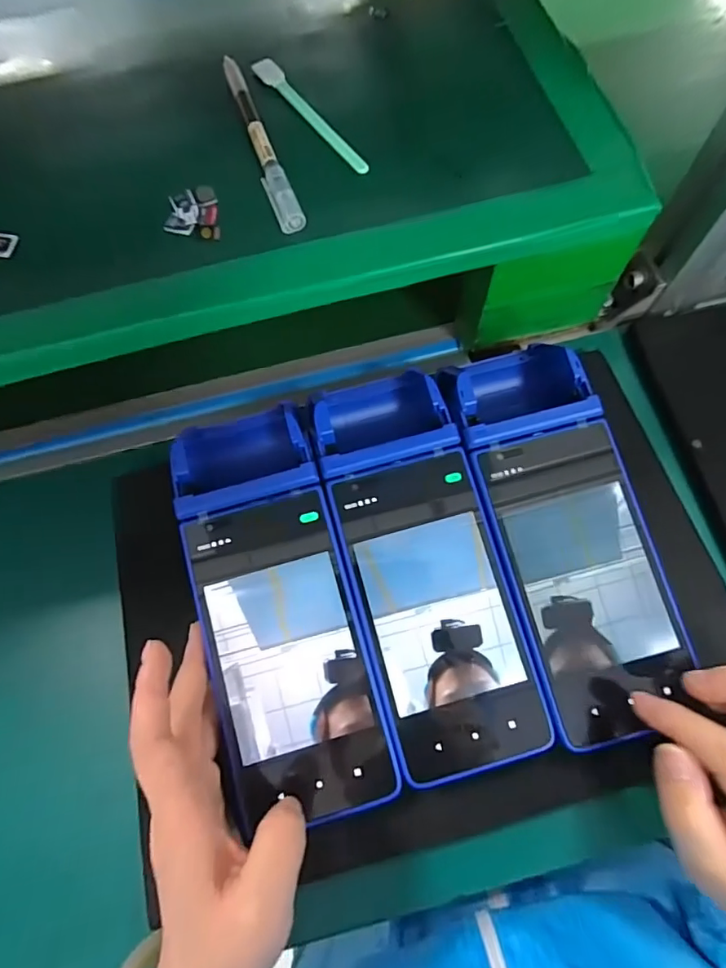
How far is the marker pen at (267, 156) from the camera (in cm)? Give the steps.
Opposite edges: (223, 58), (299, 232)
Actual span across the view ≈ 10.9 cm
Apparent span = sqrt((299 - 223)^2 + (232 - 58)^2) = 190 px
Focal length ≈ 500 px
Depth = focal length * actual span / apparent span = 500 * 10.9 / 190 = 28.7 cm
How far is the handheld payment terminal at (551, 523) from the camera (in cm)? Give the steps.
Opposite edges: (499, 356), (638, 735)
Actual span across the view ≈ 23.1 cm
Apparent span = sqrt((638 - 499)^2 + (735 - 356)^2) = 404 px
Depth = focal length * actual span / apparent span = 500 * 23.1 / 404 = 28.6 cm
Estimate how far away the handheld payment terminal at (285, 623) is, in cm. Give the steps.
Opposite edges: (221, 424), (325, 822)
Actual span across the view ≈ 22.9 cm
Apparent span = sqrt((325 - 221)^2 + (822 - 424)^2) = 411 px
Depth = focal length * actual span / apparent span = 500 * 22.9 / 411 = 27.9 cm
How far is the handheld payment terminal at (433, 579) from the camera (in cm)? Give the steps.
Opposite edges: (373, 384), (486, 769)
Actual span across the view ≈ 22.9 cm
Apparent span = sqrt((486 - 373)^2 + (769 - 384)^2) = 401 px
Depth = focal length * actual span / apparent span = 500 * 22.9 / 401 = 28.6 cm
